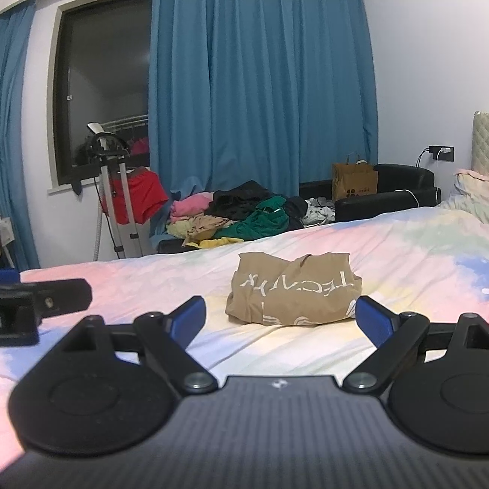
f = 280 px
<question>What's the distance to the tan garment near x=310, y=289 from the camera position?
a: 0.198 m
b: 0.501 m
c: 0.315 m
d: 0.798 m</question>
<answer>b: 0.501 m</answer>
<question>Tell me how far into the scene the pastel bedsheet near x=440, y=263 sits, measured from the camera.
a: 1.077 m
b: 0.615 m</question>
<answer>b: 0.615 m</answer>
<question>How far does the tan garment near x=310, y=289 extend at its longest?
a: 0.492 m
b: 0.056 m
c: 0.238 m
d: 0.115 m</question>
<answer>c: 0.238 m</answer>
